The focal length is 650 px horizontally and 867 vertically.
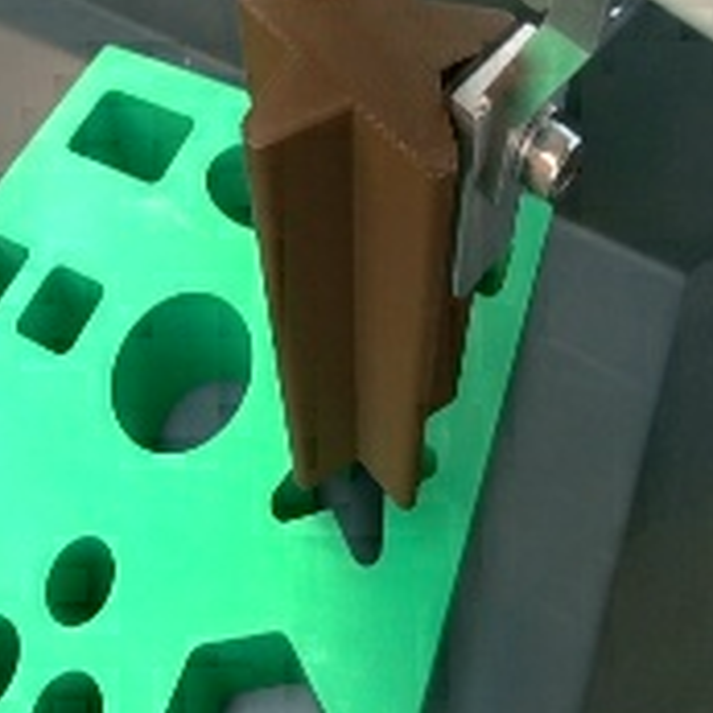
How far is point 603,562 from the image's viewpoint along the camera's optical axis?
25.2cm

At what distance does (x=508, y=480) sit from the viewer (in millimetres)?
269

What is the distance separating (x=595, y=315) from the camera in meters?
0.299

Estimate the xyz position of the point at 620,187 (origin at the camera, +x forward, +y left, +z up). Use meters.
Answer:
(0.299, -0.126, 0.060)

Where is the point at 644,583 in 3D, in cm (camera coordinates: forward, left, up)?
(23.5, -10.5, -6.2)

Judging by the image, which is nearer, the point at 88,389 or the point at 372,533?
the point at 372,533

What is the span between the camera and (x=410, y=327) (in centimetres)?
13.0

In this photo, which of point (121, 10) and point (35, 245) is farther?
point (121, 10)

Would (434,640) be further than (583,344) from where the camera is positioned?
No

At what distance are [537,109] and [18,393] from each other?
20.8 cm

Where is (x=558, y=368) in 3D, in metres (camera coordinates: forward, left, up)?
(0.289, -0.091, -0.004)

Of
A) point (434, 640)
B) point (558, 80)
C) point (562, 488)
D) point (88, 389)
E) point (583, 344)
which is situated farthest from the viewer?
point (583, 344)

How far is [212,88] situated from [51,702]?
20.2 centimetres

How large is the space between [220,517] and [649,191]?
0.220 meters

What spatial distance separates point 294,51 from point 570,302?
0.716 feet

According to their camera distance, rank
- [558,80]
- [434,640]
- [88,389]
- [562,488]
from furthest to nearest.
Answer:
[562,488]
[88,389]
[434,640]
[558,80]

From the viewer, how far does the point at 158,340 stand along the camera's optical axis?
0.262m

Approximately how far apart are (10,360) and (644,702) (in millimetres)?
243

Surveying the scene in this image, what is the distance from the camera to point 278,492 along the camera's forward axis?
0.721 feet

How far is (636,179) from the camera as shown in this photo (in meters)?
0.293

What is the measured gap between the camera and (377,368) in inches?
5.79

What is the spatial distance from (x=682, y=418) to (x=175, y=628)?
0.202 metres

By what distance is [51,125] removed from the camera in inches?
11.73
